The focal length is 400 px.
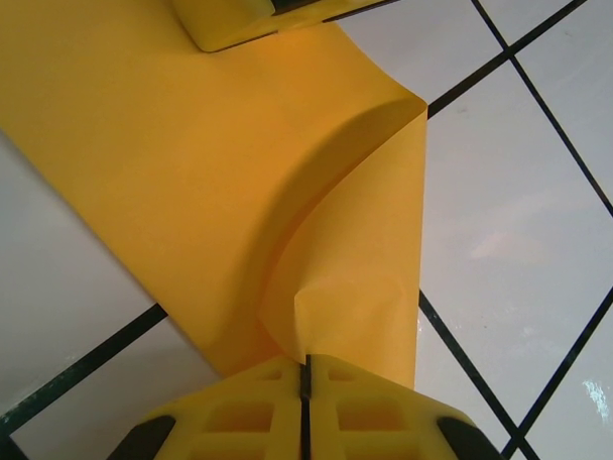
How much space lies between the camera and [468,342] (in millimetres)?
127

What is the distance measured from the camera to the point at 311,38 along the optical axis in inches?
4.87

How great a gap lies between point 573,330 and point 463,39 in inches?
4.53

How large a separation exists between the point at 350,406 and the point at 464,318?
0.071 meters

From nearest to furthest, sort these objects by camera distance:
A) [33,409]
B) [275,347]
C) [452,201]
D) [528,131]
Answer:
[33,409]
[275,347]
[452,201]
[528,131]

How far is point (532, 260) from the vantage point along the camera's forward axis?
5.67 inches

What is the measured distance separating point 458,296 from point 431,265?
14 millimetres

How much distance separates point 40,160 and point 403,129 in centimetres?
9.5

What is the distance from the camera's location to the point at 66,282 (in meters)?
0.088

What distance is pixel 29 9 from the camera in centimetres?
9.5

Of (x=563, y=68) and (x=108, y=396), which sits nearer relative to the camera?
(x=108, y=396)

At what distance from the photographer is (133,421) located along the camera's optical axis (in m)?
0.088

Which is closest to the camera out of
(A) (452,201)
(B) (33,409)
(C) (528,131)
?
(B) (33,409)

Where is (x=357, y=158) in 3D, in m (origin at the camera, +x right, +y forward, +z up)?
(0.015, 0.120, 0.021)

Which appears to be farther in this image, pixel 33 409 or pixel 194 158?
pixel 194 158

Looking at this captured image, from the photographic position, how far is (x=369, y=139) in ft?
0.401

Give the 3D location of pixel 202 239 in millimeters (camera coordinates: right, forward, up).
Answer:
(-27, 101, -2)

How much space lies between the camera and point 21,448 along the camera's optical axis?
0.080m

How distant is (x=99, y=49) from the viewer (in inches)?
3.91

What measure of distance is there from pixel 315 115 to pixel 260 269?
4.9cm

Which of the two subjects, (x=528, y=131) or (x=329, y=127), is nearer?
(x=329, y=127)

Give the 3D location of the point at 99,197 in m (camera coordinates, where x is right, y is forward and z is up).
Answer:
(-0.049, 0.093, 0.008)

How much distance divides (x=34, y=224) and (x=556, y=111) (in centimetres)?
18.6
